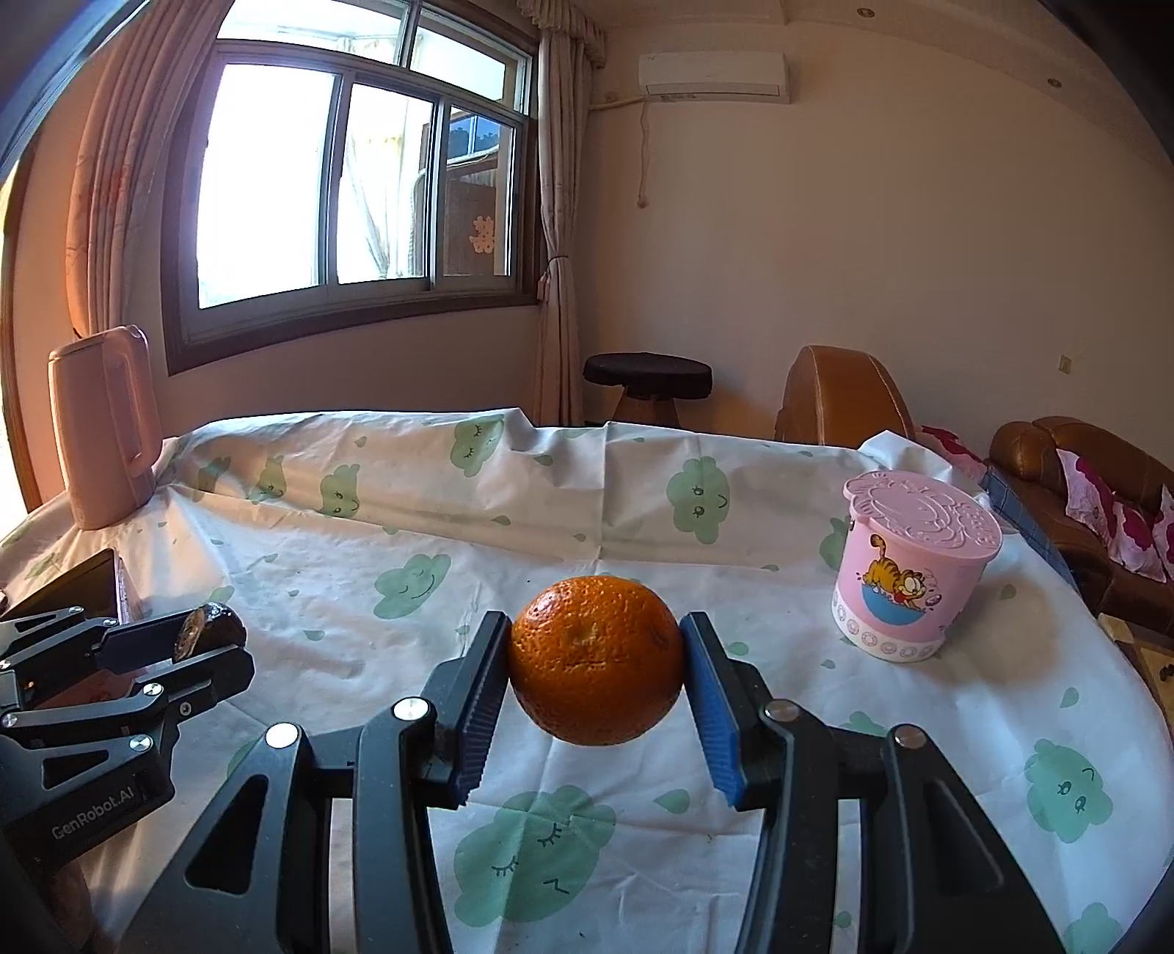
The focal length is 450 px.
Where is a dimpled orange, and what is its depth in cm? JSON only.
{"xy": [596, 659], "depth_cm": 9.7}
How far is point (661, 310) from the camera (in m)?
2.237
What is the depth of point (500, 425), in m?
0.353
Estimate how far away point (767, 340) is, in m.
2.063
